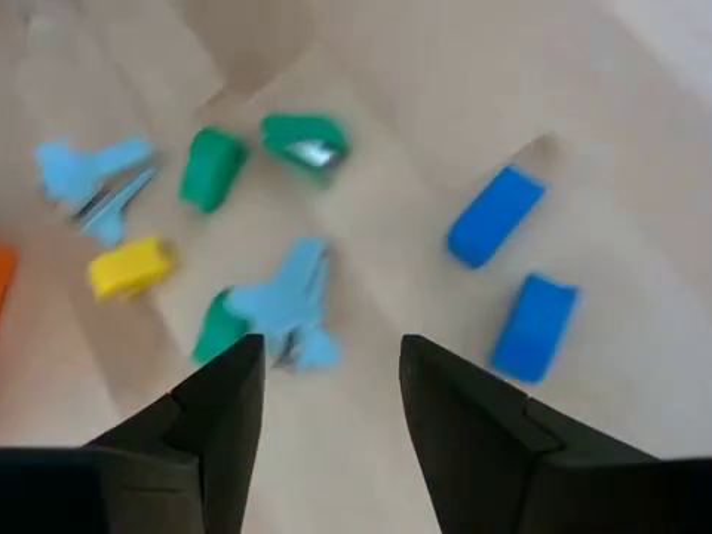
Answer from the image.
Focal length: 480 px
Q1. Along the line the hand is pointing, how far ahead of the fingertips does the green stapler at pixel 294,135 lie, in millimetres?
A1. 121mm

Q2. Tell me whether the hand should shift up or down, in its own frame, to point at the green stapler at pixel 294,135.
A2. Up

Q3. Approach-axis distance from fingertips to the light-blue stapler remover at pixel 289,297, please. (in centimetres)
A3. 6.8cm

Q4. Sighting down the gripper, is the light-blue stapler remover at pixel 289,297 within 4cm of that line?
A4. Yes

